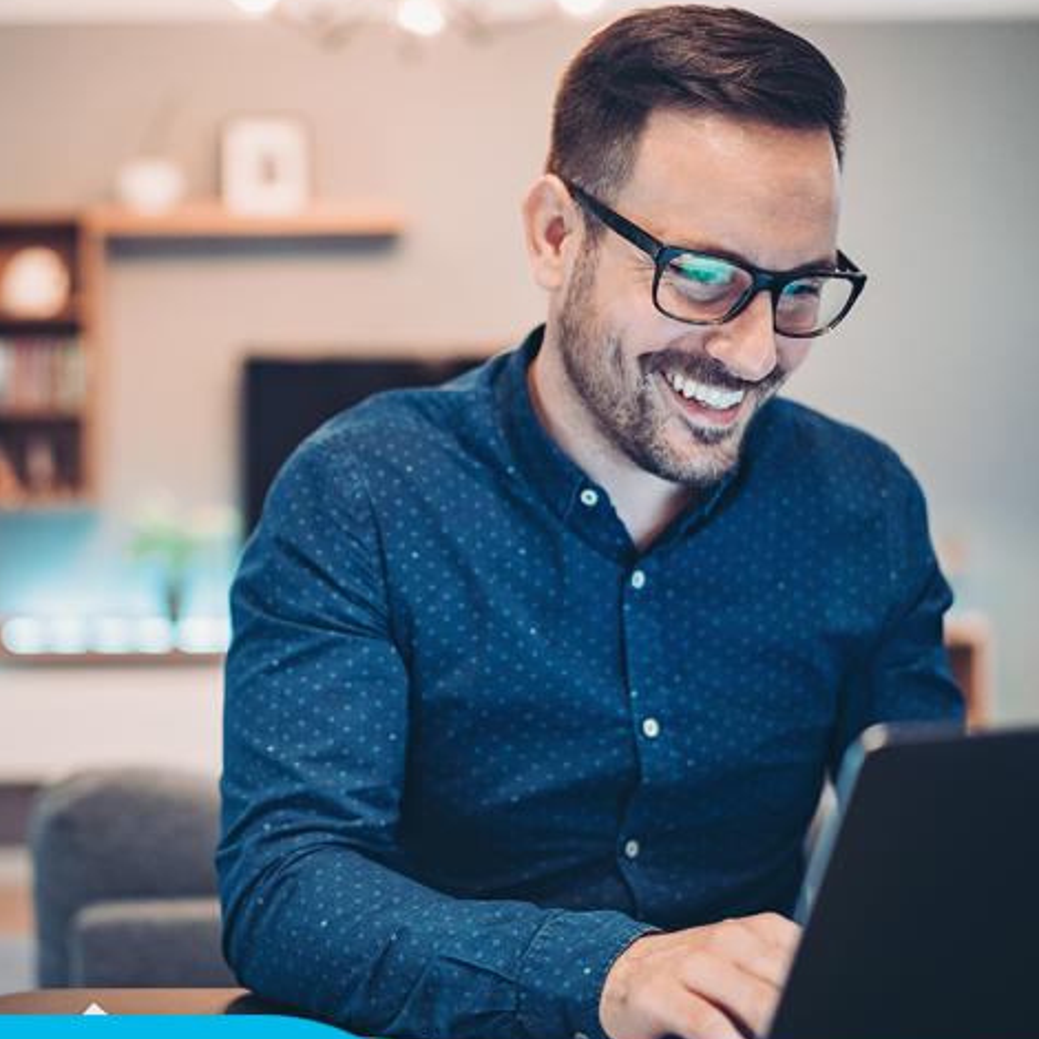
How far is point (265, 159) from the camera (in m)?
4.02
